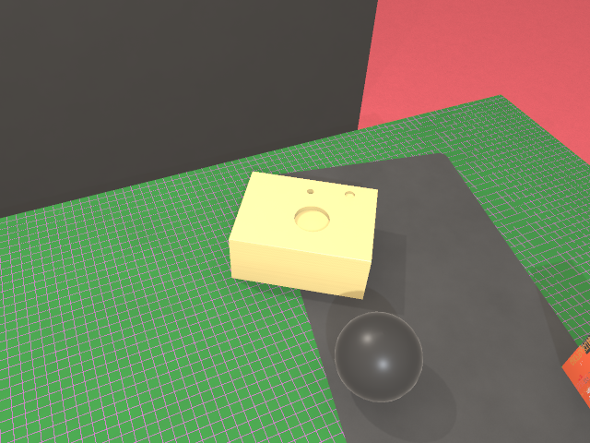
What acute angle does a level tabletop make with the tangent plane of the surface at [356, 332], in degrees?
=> 38
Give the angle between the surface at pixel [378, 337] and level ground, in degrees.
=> 10
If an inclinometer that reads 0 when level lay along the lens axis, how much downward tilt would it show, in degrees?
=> 46
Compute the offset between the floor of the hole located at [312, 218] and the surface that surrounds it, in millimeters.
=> 5
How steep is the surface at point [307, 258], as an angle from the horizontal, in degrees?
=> 90
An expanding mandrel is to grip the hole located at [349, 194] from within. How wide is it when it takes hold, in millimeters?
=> 10
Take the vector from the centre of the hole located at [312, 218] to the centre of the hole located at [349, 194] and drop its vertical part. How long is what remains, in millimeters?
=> 49
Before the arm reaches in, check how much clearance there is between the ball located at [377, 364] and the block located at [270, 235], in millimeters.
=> 42
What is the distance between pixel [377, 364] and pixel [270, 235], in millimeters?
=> 145
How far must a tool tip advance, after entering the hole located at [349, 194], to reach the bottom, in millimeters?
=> 3
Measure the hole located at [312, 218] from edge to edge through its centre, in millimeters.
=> 32
